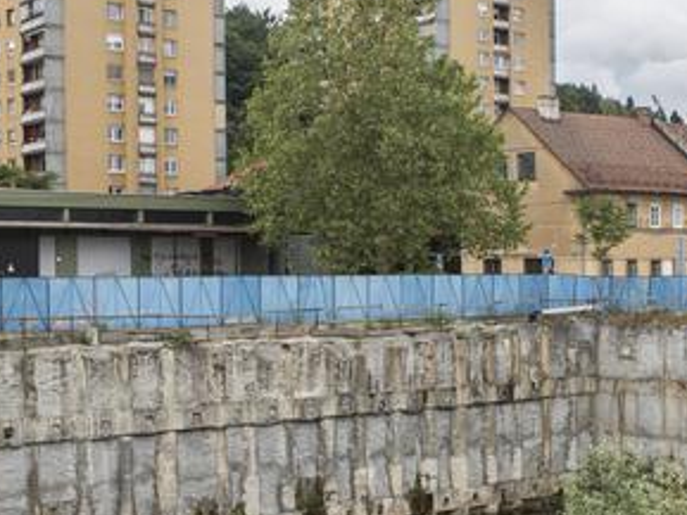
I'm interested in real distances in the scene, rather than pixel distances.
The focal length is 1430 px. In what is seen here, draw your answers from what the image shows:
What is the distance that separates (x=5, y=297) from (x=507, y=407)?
17.7m

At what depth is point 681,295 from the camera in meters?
51.3

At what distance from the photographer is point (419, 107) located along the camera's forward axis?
59360 millimetres

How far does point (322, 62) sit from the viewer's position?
61181 millimetres

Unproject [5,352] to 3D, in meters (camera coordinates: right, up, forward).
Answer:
(-9.19, -2.59, 38.84)

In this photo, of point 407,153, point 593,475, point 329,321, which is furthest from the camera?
point 407,153

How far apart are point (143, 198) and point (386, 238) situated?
14914 mm

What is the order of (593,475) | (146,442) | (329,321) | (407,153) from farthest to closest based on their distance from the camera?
(407,153) → (329,321) → (146,442) → (593,475)

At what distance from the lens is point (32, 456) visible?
126 feet

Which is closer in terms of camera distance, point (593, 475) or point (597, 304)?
point (593, 475)

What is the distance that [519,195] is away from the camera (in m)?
63.4

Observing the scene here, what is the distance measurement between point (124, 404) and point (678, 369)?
1981 centimetres

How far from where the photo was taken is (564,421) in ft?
166

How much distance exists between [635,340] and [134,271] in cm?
2810

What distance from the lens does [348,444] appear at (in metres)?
44.7

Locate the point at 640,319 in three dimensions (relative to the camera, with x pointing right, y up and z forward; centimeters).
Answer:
(1056, -220, 5053)

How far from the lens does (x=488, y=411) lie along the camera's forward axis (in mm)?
48384

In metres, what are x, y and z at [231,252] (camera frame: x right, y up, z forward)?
(-5.69, 0.23, 72.95)

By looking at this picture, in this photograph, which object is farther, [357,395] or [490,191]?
[490,191]

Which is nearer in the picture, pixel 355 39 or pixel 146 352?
pixel 146 352

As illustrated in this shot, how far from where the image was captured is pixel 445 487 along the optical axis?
46.9 metres

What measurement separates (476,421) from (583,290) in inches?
300

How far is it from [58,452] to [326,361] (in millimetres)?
9360
